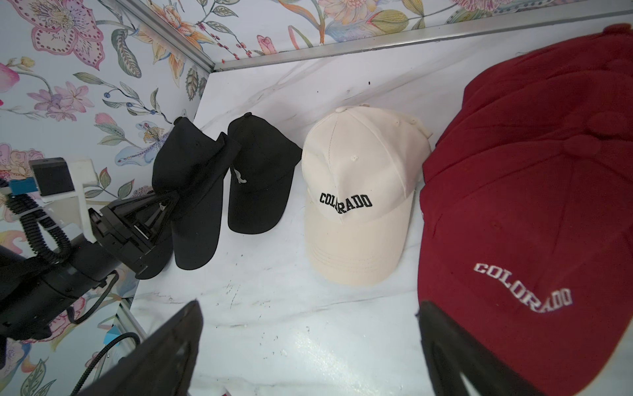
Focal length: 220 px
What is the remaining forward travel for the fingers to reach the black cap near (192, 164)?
Around 23 cm

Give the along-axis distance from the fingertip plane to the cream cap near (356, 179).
Around 19 cm

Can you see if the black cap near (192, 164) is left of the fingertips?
Yep

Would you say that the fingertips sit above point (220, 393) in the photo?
Yep

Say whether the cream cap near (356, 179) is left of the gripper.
Nope

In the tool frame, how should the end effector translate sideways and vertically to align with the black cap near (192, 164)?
Left 17 cm and down 2 cm

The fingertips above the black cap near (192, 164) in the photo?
Nope

